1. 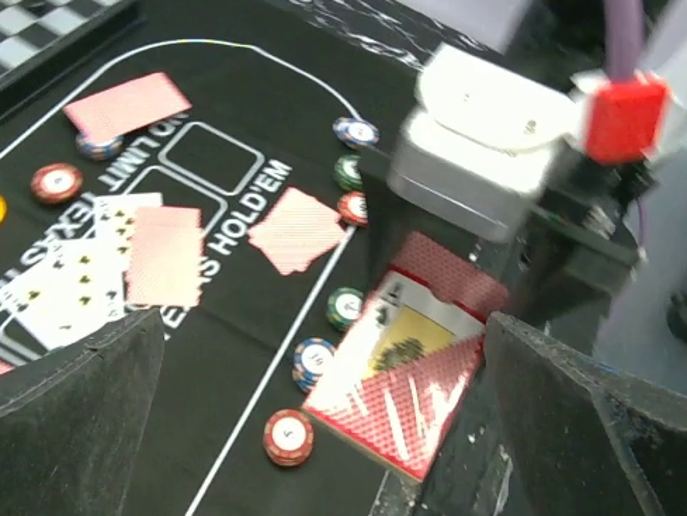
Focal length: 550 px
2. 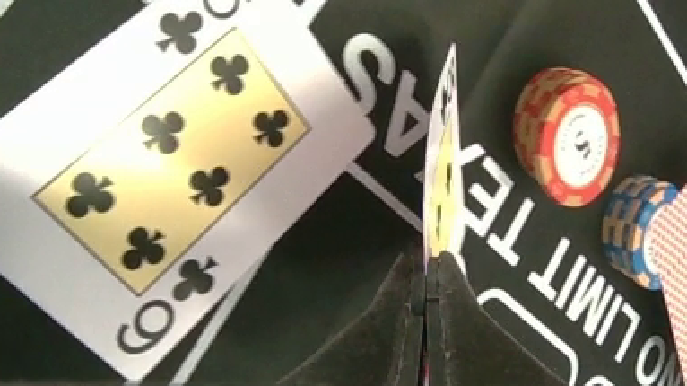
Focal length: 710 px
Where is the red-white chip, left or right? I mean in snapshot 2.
Right
